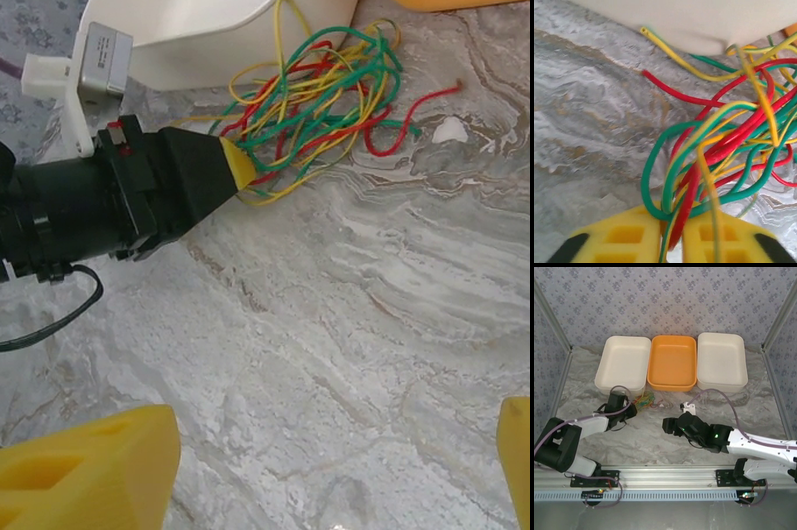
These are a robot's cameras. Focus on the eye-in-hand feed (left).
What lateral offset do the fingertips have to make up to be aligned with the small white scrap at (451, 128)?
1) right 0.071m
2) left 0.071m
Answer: 1
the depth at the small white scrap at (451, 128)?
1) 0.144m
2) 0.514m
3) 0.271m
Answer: 3
